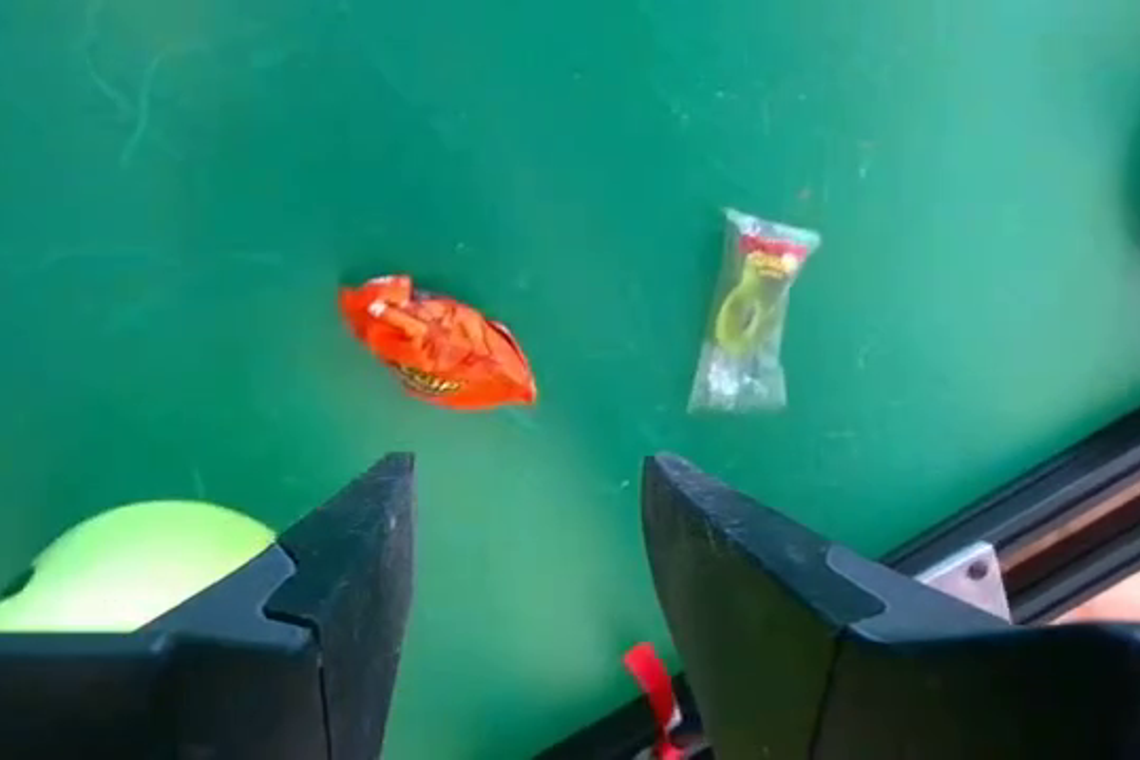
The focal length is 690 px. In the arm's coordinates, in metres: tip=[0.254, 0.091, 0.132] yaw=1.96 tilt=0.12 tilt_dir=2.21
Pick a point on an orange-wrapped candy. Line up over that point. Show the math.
Orange-wrapped candy: pixel (438, 345)
Going straight down, the gripper lands at: (469, 307)
Offset right in the picture ≈ -0.012 m
Offset up in the picture ≈ -0.010 m
Picture right, in the arm's axes = (cos(yaw), sin(yaw)) = (cos(1.96), sin(1.96)) = (-0.379, 0.925)
Picture up, in the arm's axes = (-sin(yaw), cos(yaw)) = (-0.925, -0.379)
Move = offset right × picture right + offset up × picture up = -0.012 × (-0.379, 0.925) + (-0.010) × (-0.925, -0.379) = (0.014, -0.007) m
New position = tip + move = (0.254, 0.091) + (0.014, -0.007) = (0.268, 0.084) m
Distance to move = √(0.014² + (-0.007)²) = 0.016 m
Lined up to begin with (within 0.02 m)? 0.016 < 0.02, so yes
